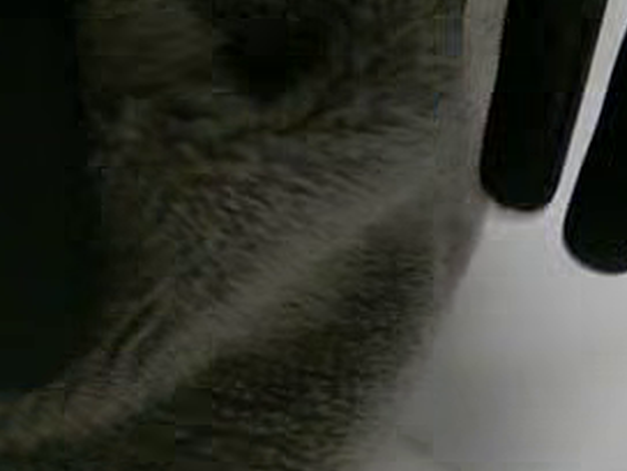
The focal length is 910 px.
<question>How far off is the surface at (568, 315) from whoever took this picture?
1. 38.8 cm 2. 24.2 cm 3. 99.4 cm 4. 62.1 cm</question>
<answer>2</answer>
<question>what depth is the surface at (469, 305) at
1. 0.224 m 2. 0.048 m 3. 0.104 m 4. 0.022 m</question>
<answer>1</answer>
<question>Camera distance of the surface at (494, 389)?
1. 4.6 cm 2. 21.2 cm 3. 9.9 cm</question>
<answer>2</answer>
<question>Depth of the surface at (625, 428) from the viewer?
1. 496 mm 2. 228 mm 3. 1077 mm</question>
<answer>2</answer>
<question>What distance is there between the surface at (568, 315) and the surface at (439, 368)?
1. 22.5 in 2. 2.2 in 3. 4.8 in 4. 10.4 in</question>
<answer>2</answer>
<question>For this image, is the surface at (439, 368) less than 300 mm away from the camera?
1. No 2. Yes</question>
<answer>2</answer>
